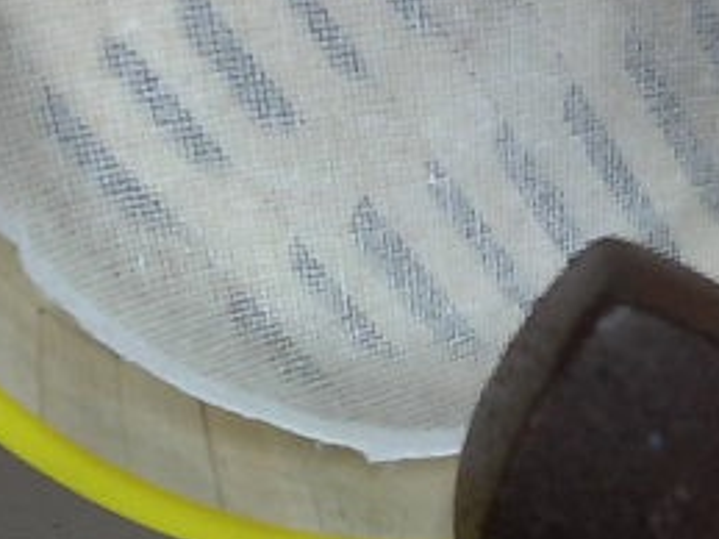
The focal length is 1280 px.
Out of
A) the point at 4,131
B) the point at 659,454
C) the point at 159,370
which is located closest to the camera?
the point at 659,454

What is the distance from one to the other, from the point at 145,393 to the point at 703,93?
112 mm

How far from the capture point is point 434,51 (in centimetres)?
21.6

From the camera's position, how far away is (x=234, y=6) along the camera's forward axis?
0.674 feet

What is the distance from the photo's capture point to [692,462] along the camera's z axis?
0.439 ft

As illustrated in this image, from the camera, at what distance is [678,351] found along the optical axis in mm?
132

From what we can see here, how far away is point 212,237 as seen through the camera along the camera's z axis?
0.225 m

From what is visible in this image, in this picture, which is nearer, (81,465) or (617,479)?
(617,479)

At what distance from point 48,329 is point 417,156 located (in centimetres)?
6.8

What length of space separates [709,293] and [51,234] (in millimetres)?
117

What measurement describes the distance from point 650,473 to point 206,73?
0.355ft

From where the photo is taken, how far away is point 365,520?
9.12 inches

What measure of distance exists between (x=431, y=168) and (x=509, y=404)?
0.310 feet

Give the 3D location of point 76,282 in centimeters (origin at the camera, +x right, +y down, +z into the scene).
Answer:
(-4.6, 0.2, 21.8)

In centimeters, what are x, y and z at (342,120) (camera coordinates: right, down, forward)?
(-0.3, -2.5, 21.9)

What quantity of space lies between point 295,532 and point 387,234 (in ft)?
0.178

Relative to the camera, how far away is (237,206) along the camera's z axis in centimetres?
22.4

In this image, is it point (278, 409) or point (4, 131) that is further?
point (278, 409)

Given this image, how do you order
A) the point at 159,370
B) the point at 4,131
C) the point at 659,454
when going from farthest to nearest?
the point at 159,370 → the point at 4,131 → the point at 659,454

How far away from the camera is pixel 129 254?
221 mm

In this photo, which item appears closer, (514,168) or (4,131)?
(4,131)

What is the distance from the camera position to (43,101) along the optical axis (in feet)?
0.677

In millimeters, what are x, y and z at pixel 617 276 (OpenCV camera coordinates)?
(27, 1, 134)
